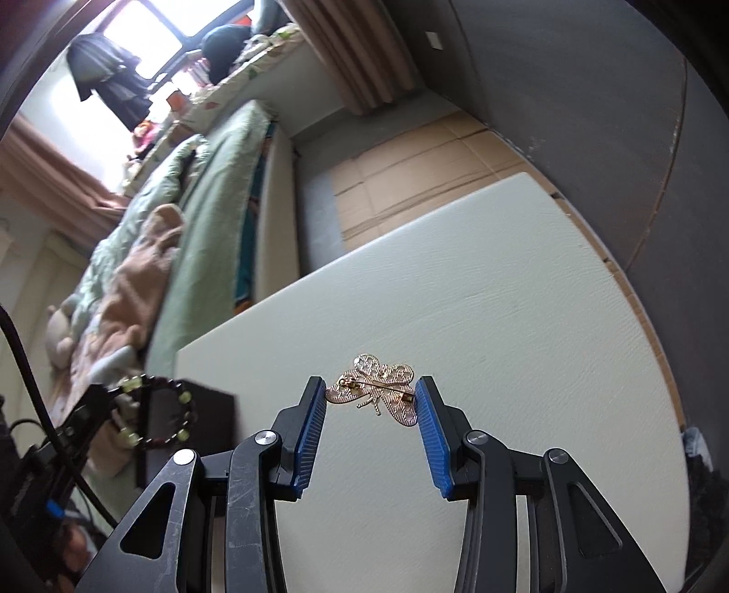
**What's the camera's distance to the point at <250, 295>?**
0.552m

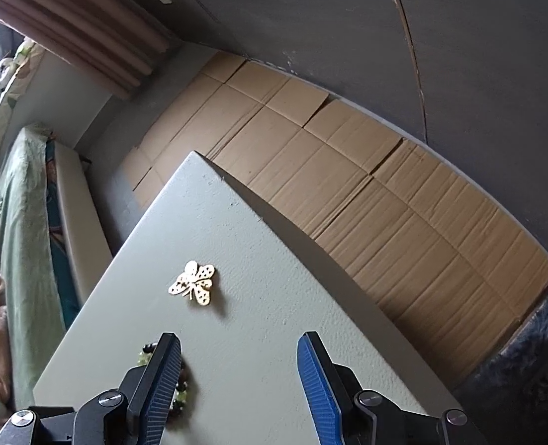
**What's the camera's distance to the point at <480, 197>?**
0.526m

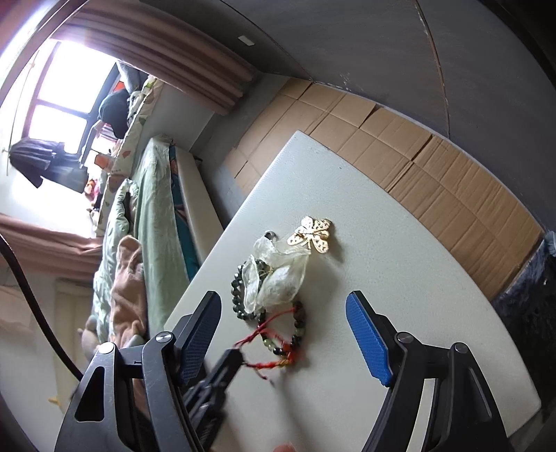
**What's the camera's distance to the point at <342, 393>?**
0.134m

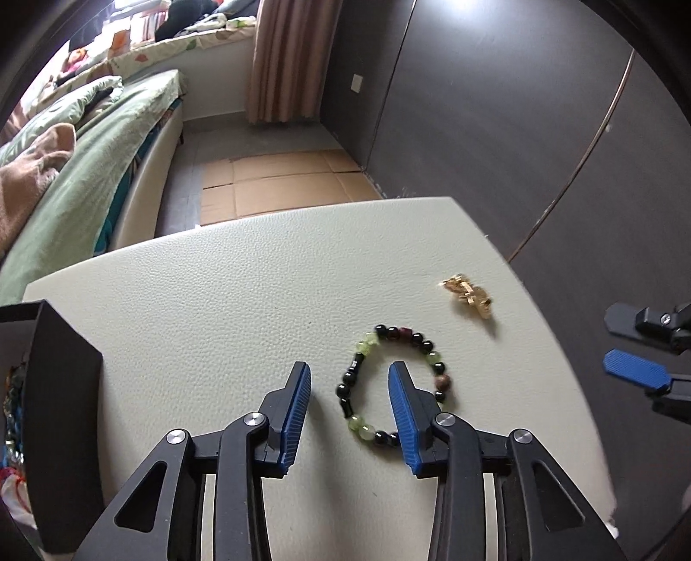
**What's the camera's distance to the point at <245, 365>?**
0.125m

